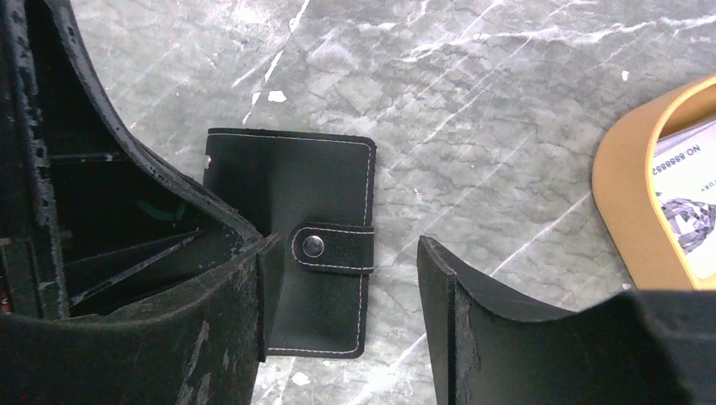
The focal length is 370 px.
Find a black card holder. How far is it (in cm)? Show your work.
Pixel: (291, 177)
Endpoints: (284, 355), (292, 132)
Size in pixels = √((292 - 284)² + (355 - 132)²) = 223 px
True size ≈ 10.4 cm
Depth = focal length · true size / size in pixels = 370 · 10.4 / 223 = 17.3 cm
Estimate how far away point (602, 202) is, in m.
0.173
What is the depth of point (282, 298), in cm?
16.8
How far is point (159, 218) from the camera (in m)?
0.119
